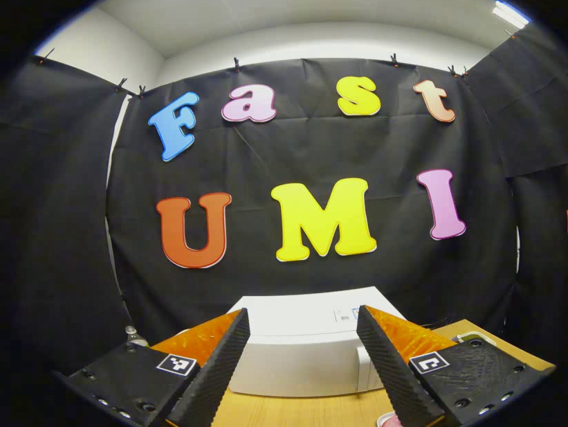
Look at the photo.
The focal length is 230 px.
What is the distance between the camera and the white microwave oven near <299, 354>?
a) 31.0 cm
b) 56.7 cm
a
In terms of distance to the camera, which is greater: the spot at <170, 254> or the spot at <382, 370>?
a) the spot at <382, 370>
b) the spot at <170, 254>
b
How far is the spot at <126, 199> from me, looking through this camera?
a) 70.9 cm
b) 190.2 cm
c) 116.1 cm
a
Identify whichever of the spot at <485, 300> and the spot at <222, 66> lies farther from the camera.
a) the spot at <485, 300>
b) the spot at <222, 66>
b
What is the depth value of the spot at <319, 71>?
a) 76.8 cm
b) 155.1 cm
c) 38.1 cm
a
